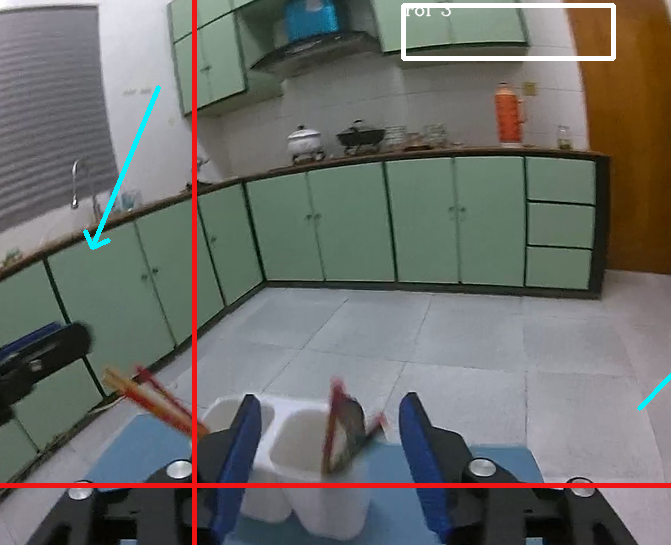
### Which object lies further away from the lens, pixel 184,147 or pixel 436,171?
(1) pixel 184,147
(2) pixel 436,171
1

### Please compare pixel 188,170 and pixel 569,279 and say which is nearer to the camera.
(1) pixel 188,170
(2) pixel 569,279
2

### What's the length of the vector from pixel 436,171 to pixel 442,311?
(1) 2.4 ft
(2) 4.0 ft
1

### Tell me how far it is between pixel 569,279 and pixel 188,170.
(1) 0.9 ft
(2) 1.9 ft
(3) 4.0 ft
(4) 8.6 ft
4

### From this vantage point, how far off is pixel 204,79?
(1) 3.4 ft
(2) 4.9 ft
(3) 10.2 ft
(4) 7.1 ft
4

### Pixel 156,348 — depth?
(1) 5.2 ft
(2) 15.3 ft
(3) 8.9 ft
1

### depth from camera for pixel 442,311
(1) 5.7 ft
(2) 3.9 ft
1

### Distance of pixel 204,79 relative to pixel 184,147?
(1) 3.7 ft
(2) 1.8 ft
2

